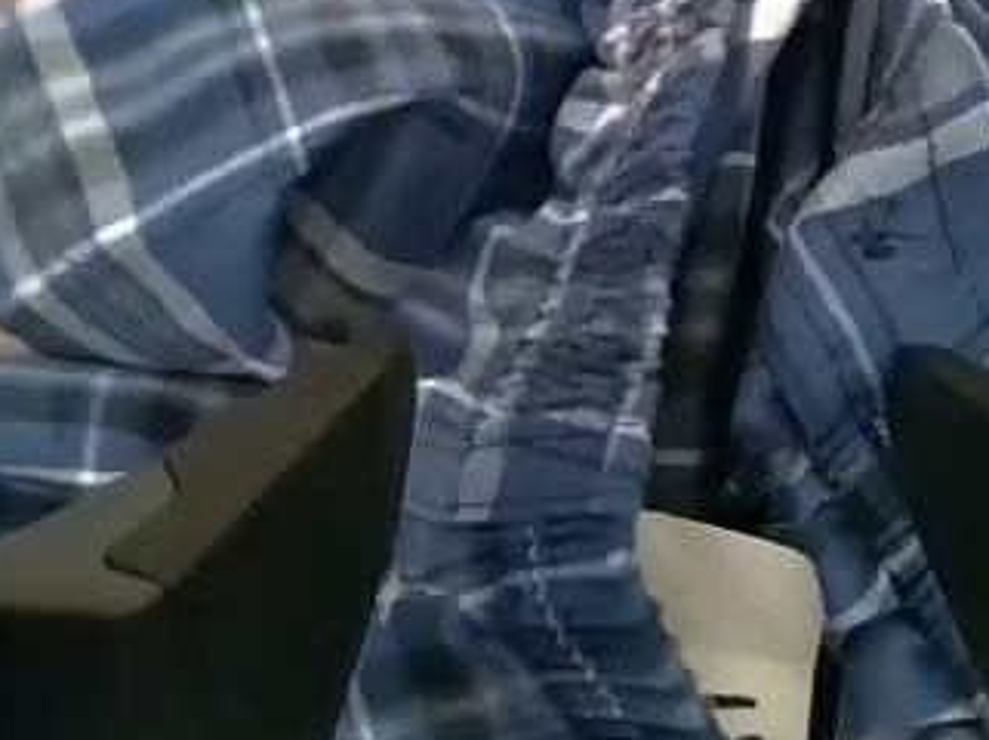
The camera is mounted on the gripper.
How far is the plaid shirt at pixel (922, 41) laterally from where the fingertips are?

3.5 centimeters to the right

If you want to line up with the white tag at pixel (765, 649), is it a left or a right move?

right

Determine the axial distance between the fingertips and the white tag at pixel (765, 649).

1.0 centimeters

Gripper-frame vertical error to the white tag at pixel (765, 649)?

4.3 centimeters down

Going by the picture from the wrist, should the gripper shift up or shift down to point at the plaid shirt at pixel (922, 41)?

up

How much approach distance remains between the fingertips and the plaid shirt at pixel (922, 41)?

3.0 centimeters

